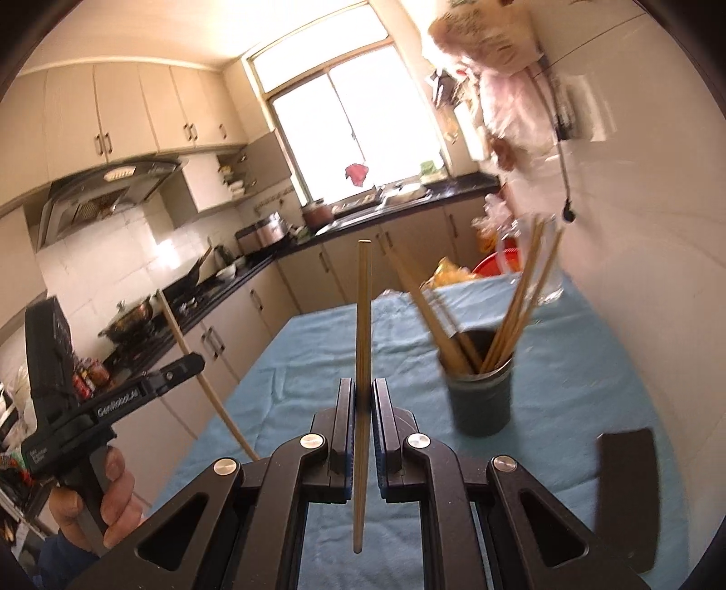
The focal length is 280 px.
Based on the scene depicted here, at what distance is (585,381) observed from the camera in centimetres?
25.8

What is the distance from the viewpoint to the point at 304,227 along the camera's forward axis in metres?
2.047

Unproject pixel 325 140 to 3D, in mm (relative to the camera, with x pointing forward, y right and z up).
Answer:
(1864, -249, 1352)

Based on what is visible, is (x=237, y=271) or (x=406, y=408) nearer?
(x=406, y=408)

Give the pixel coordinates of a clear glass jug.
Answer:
(555, 286)

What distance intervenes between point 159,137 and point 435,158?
1.836 meters

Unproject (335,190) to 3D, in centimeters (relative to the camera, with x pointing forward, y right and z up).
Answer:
(206.0, -17.4, 98.1)

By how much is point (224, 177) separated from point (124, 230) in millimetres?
908

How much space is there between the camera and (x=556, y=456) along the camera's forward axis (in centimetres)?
20.4

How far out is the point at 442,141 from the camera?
1.558m

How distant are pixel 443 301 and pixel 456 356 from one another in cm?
30.9

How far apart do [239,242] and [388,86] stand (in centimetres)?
157.5

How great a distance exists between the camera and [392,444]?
0.079 metres

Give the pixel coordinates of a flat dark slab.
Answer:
(628, 494)

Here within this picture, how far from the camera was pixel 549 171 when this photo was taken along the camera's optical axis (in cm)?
56.3

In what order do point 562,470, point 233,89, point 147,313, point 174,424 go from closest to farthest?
point 562,470
point 174,424
point 147,313
point 233,89

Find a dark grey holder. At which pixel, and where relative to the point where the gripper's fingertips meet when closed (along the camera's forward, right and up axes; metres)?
(482, 395), offset (0.108, 0.116, -0.039)

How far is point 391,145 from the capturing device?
1.763 meters

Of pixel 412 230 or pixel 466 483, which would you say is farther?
pixel 412 230

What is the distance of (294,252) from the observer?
169.9 cm
